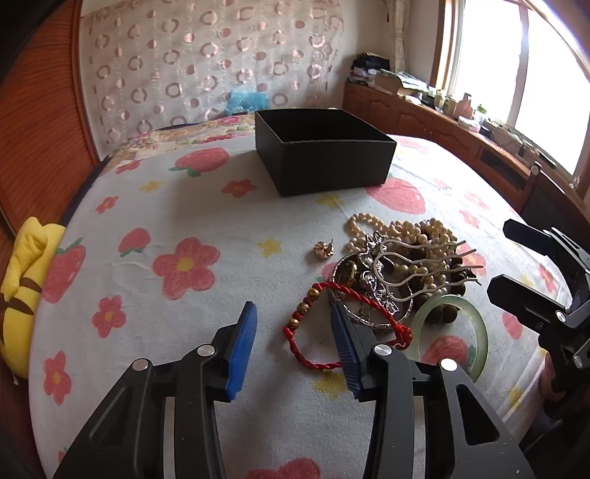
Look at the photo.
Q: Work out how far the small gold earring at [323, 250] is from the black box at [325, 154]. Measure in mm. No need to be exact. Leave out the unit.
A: 89
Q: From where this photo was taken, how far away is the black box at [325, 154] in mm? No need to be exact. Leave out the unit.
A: 190
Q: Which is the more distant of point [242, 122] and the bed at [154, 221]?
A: point [242, 122]
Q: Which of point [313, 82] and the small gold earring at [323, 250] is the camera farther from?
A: point [313, 82]
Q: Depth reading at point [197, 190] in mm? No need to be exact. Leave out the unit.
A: 219
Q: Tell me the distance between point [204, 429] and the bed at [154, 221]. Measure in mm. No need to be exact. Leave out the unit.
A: 197
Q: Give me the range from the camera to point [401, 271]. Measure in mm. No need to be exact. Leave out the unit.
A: 152
